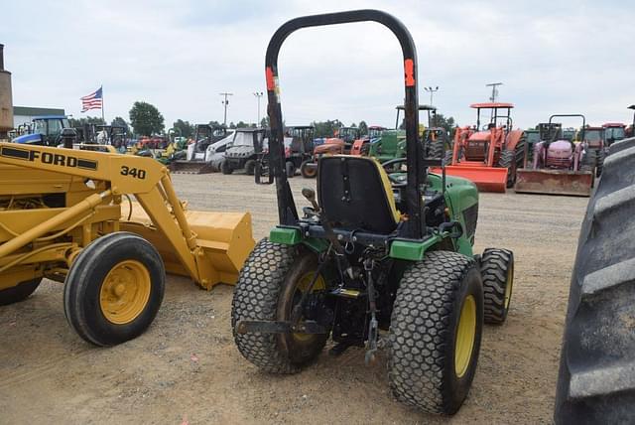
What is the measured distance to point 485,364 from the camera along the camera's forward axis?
375 centimetres

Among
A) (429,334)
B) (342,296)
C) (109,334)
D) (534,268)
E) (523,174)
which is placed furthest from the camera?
(523,174)

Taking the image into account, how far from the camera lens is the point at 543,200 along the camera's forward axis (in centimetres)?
1231

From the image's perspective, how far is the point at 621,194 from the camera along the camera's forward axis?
1619 mm

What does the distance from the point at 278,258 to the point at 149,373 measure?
49.4 inches

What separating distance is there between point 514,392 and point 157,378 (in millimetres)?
2318

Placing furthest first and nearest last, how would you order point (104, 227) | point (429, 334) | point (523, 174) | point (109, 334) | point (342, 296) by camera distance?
point (523, 174) → point (104, 227) → point (109, 334) → point (342, 296) → point (429, 334)

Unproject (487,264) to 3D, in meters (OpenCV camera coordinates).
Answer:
(1.40, 0.43, 4.45)

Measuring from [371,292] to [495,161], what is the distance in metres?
12.6

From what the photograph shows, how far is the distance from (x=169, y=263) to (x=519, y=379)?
368cm

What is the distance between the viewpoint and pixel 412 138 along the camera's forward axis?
9.48ft

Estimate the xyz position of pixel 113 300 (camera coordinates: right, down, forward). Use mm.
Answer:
(-1605, 691, 4258)

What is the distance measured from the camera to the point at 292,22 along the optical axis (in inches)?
124

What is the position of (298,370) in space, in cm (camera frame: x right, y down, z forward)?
(-13, 106, 363)

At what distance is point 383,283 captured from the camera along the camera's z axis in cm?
340

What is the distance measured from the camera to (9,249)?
12.4ft

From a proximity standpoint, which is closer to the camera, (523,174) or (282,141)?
(282,141)

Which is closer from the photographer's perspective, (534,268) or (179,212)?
(179,212)

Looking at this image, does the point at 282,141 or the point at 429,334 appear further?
the point at 282,141

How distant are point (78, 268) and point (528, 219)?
790 centimetres

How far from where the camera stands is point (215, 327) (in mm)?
4527

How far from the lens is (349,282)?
344 cm

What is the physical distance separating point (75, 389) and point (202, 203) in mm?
9146
